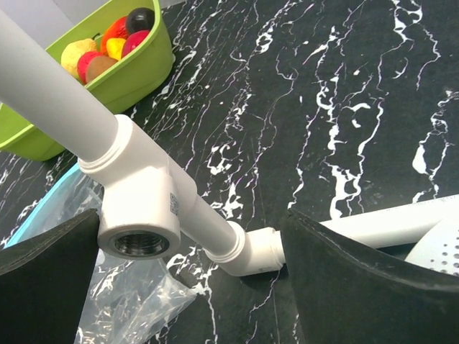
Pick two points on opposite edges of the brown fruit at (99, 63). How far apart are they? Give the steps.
Real size ≈ 4.5 cm
Edges: (85, 74), (109, 57)
Apparent size = √((109 − 85)² + (74 − 57)²) = 29 px
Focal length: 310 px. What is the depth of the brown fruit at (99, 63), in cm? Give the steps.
Distance from the camera = focal length × real size / apparent size = 310 × 4.5 / 29 = 48.1 cm
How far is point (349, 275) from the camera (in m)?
0.084
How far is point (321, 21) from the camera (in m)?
0.392
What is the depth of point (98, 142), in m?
0.133
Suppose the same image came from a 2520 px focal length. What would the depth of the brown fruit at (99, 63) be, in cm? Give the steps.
Distance from the camera = focal length × real size / apparent size = 2520 × 4.5 / 29 = 391.0 cm
